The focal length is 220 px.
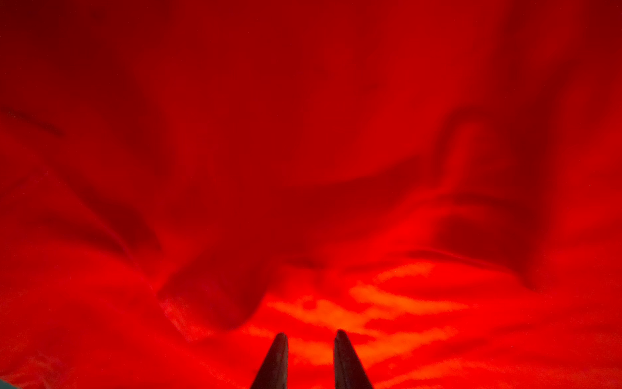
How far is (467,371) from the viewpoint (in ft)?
0.462

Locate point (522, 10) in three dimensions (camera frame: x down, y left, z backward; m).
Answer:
(-0.051, -0.062, -0.067)

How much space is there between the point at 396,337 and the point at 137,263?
140 millimetres

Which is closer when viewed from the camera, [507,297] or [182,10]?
[182,10]

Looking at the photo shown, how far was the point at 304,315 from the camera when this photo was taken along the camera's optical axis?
119 mm

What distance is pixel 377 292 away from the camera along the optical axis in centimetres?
11.3

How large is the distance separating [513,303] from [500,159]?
82 mm

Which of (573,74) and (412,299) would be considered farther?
(412,299)

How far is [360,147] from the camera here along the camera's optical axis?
0.083m

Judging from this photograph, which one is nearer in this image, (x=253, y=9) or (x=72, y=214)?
(x=253, y=9)

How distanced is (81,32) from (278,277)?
106mm

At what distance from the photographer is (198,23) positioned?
68mm

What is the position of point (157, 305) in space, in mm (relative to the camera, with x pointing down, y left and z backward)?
(53, 78, -111)

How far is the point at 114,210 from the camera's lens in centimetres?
9.1

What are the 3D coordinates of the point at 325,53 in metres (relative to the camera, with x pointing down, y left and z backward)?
(-0.041, -0.005, -0.071)

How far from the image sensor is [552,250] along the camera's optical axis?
10.1 centimetres

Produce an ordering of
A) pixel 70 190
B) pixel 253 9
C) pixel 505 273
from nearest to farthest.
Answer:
pixel 253 9 < pixel 70 190 < pixel 505 273

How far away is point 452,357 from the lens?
0.135m

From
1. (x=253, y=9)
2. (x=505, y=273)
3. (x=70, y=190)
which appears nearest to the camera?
(x=253, y=9)

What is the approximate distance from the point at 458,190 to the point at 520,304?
0.081m

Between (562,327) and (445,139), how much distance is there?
0.136 metres

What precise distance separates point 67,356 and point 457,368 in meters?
0.235

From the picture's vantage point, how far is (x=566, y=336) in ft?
0.419
